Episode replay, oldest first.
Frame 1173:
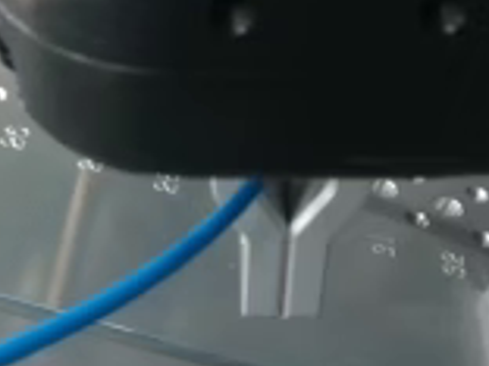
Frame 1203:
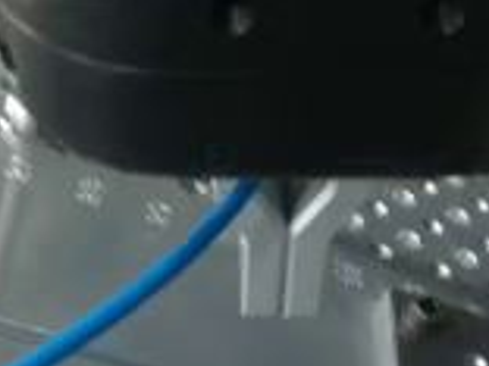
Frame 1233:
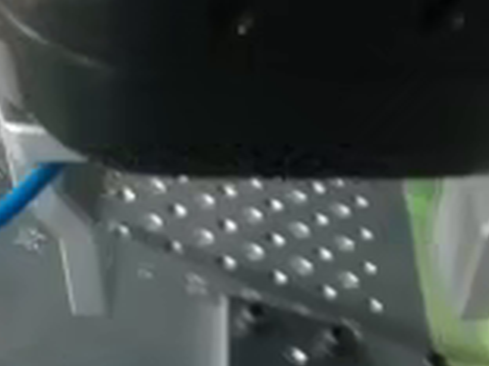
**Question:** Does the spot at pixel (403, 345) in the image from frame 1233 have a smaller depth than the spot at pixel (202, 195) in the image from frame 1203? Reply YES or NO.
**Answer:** NO.

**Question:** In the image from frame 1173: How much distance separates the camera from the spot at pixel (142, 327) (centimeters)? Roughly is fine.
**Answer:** About 20cm.

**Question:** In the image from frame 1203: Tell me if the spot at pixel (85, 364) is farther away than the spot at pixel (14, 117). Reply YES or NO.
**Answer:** NO.

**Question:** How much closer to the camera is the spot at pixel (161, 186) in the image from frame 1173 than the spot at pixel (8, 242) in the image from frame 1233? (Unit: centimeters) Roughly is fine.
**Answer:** 6cm.

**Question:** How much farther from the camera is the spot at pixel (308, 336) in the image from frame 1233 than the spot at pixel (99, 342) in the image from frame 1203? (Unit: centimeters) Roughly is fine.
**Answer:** 10cm.

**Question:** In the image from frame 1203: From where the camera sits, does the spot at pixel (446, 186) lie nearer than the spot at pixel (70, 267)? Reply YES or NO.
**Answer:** NO.

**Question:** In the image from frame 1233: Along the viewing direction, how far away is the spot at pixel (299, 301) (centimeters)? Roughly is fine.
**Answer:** About 34cm.

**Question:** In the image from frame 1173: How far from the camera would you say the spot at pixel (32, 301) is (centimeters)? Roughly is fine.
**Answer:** About 20cm.

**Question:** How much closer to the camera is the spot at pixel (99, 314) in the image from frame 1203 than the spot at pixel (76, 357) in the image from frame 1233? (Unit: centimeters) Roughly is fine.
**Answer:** 6cm.

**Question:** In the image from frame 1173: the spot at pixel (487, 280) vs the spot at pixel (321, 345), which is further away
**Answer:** The spot at pixel (487, 280).

